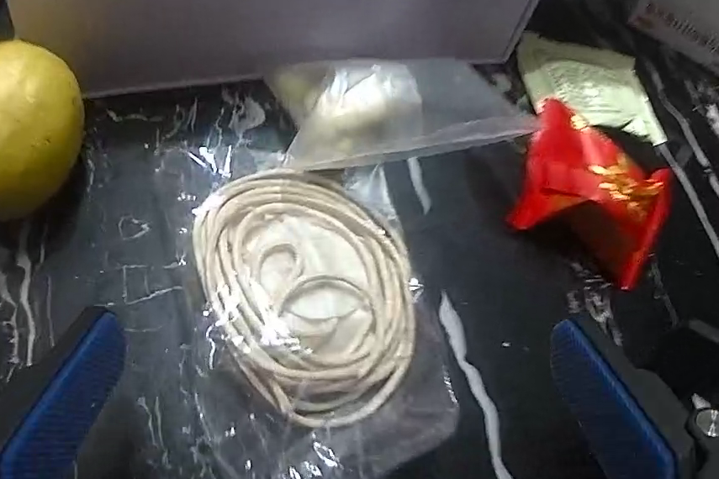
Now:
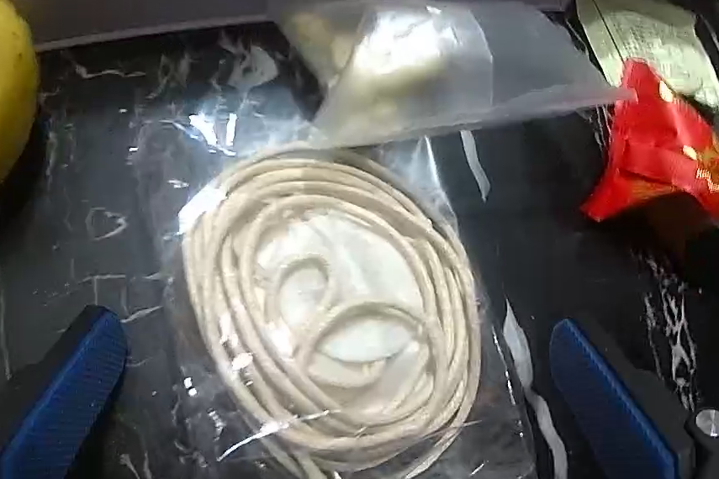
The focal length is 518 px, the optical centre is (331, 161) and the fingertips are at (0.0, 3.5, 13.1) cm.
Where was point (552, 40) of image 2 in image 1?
[472, 86]
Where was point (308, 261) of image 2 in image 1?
[281, 247]
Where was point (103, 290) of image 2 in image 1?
[130, 276]
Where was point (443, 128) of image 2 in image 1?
[388, 156]
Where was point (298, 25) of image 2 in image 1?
[280, 82]
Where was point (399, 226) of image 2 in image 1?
[353, 228]
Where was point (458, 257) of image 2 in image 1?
[399, 251]
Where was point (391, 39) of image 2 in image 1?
[345, 89]
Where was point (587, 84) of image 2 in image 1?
[502, 118]
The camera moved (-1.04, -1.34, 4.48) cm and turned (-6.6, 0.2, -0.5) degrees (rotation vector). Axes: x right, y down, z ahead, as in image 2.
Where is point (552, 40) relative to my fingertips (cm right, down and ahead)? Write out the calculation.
Same point in image 1: (472, 86)
Lens distortion: too large to triangulate
Estimated depth ≈ 13.1 cm
Right of the camera ≈ 6.1 cm
Down from the camera ≈ -3.3 cm
Offset = (right, down, depth) - fingertips = (6.1, -3.3, 13.1) - (0.0, 3.5, 13.1) = (6.1, -6.8, 0.0) cm
Is that point where the fingertips would close? no
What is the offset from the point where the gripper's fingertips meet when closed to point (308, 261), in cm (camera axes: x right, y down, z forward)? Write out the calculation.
Same point in image 1: (281, 247)
Lens distortion: small
Without the rotation = (281, 247) rotated by (6.6, -0.2, 0.5) degrees = (279, 186)
Parallax in y = 186 - 261 = -75 px
Pixels from centre = 186 - 161 = 25 px
Depth = (focal length * move down - pixels from centre * move ahead) / parallax = (518 * (-1.34) - 25 * 4.48) / (-75) = (-694.12 - 112) / (-75) = -806.12 / (-75) = 10.7 cm
Right of the camera = (x - centre x) * depth / focal length = (308 - 331) * 10.7 / 518 = -0.5 cm
Down from the camera = (y - centre y) * depth / focal length = (261 - 161) * 10.7 / 518 = 2.1 cm
Offset = (right, down, depth) - fingertips = (-0.5, 2.1, 10.7) - (0.0, 3.5, 13.1) = (-0.5, -1.4, -2.4) cm
Is that point where the fingertips would close? no
